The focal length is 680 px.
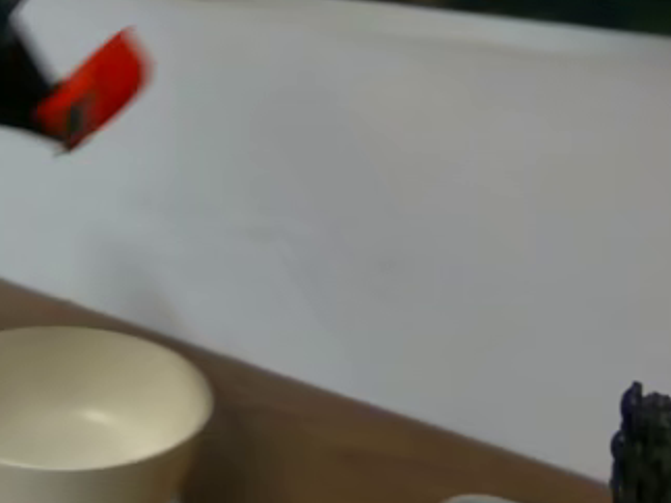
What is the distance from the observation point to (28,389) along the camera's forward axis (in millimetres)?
433

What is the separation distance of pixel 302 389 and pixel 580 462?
0.26 meters

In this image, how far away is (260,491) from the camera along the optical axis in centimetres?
49.5

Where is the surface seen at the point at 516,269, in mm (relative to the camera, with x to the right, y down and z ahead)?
(157, 15, 613)

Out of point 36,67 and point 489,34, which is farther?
point 489,34

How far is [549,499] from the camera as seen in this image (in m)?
0.57

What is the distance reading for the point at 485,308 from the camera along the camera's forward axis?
0.63 metres

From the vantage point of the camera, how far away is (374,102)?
2.032ft

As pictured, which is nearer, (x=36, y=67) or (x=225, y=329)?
(x=36, y=67)

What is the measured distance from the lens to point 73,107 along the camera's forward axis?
1.071 ft

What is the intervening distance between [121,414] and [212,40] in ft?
1.25

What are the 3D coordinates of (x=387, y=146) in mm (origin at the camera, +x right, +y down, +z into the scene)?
(46, -96, 624)

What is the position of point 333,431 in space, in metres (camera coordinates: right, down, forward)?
(-0.003, 0.158, 0.601)

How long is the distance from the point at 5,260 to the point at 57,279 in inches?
3.09

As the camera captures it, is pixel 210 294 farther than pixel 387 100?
Yes

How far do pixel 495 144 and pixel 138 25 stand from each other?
37.5 centimetres

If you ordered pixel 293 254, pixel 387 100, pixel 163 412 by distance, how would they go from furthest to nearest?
pixel 293 254 > pixel 387 100 > pixel 163 412

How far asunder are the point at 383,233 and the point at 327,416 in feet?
0.58

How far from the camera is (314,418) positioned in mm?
619

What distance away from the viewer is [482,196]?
2.000 feet

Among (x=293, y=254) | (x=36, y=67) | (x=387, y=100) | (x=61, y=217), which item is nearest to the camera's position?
(x=36, y=67)

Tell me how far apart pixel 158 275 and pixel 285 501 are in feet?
1.03

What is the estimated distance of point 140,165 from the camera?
69.9cm
